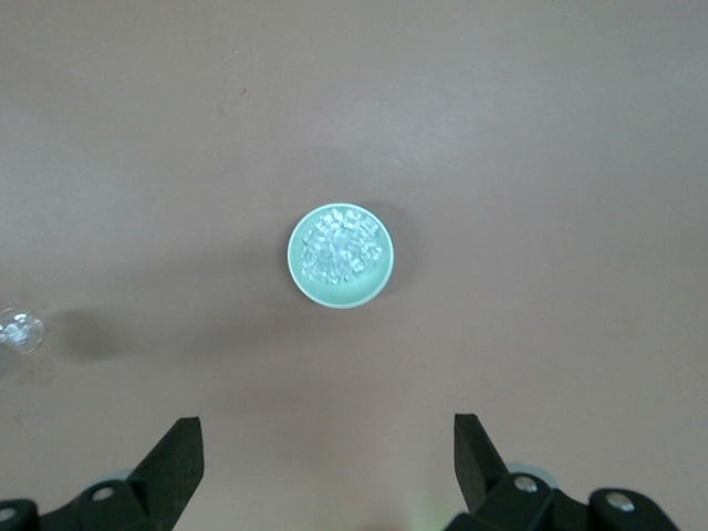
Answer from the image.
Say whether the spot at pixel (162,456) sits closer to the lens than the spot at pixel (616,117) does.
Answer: yes
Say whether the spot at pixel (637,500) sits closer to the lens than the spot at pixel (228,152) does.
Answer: yes
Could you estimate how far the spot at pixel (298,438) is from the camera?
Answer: 65.8 centimetres
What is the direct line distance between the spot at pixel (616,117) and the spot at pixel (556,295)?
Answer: 25.2 centimetres
